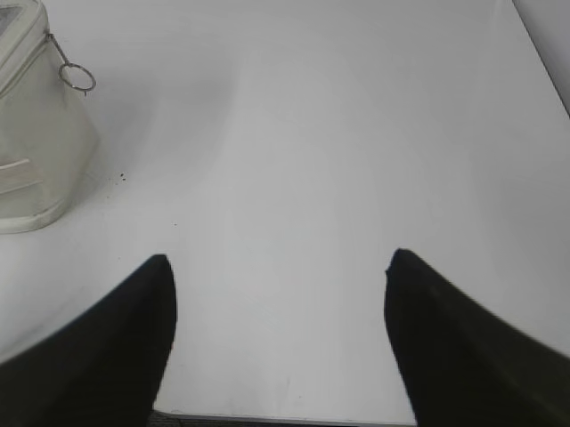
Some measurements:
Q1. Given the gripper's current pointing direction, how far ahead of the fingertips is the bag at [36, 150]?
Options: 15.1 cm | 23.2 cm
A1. 23.2 cm

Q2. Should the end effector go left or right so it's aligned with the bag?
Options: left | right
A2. left

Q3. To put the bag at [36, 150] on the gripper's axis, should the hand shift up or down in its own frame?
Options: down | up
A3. down

